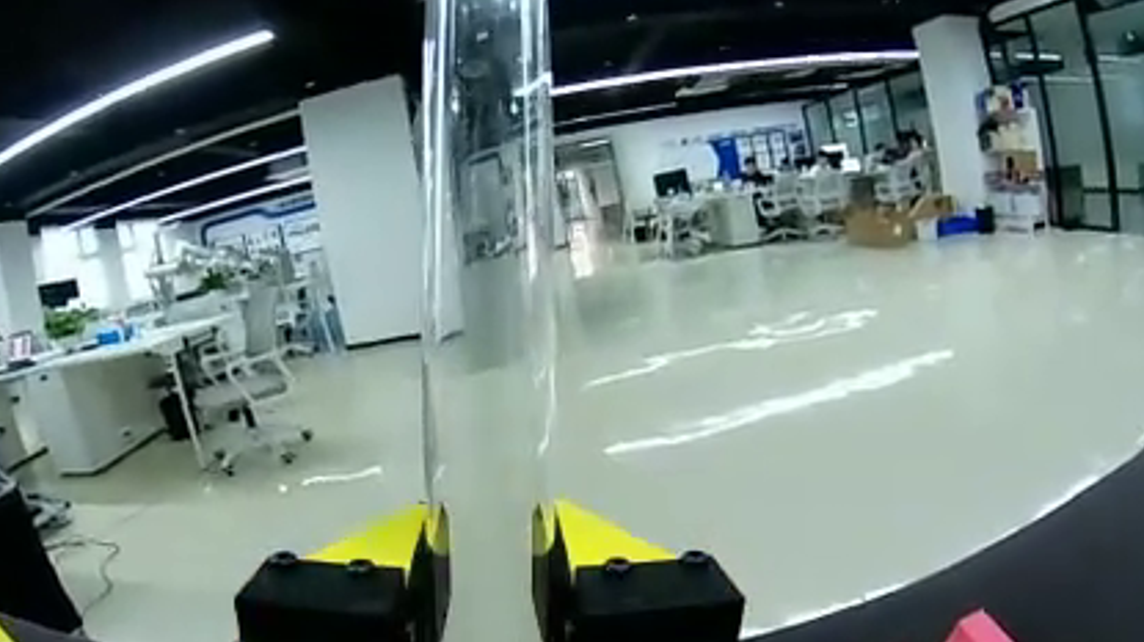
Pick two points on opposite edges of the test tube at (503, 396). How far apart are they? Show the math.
Actual size ≈ 2.1 cm
Edge pixels: (423, 396), (552, 396)
Apparent size = 552 − 423 = 129 px
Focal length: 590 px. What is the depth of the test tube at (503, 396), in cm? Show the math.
Depth = focal length × actual size ÷ apparent size = 590 × 2.1 ÷ 129 = 9.6 cm
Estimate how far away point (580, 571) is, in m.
0.08
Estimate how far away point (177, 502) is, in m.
2.40
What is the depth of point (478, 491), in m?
0.09
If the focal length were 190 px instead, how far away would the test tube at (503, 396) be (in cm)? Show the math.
Depth = focal length × actual size ÷ apparent size = 190 × 2.1 ÷ 129 = 3.1 cm
